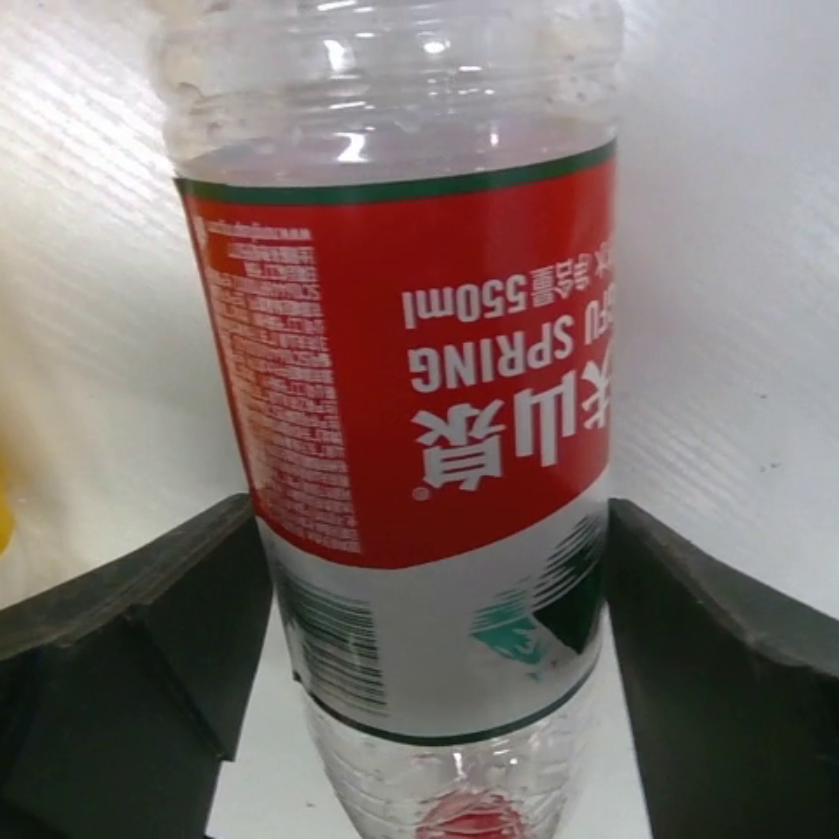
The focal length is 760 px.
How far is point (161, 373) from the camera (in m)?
0.162
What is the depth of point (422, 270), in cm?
9.4
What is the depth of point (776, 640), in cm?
7.8
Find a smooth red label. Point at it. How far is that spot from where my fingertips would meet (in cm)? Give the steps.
Where the fingertips would meet: pixel (435, 512), depth ~ 14.9 cm
Smooth red label: pixel (409, 298), depth ~ 9.5 cm
Forward = object depth - fingertip depth = 9.5 - 14.9 = -5.4 cm
Right of the fingertips ~ -0.1 cm
Down from the fingertips ~ -3.3 cm
Straight-line distance = sqrt(forward**2 + right**2 + down**2) = sqrt((-5.4)**2 + (-0.1)**2 + (-3.3)**2) = 6.3 cm
